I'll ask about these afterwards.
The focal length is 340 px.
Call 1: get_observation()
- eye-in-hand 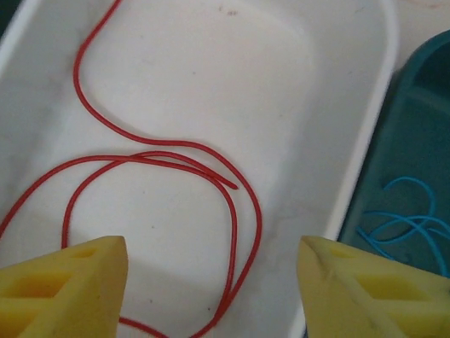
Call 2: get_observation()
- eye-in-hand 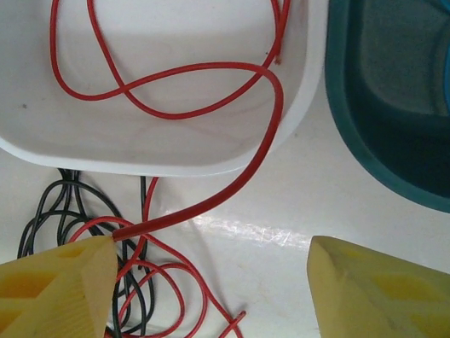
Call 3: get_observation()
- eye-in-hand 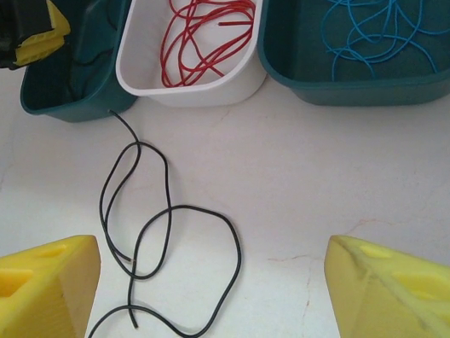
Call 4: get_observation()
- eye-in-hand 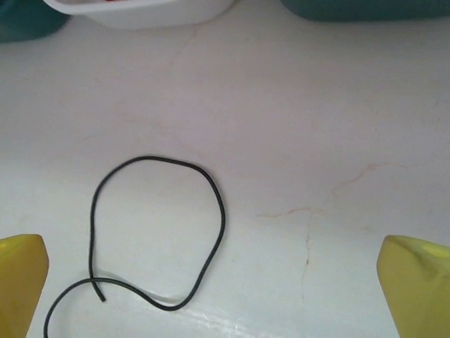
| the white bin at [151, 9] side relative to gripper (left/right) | Left. |
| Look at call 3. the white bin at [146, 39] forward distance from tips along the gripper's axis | 33.4 centimetres. |
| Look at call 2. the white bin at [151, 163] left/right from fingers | 2.5 centimetres left. |
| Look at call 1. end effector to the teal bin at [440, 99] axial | 14.1 centimetres. |
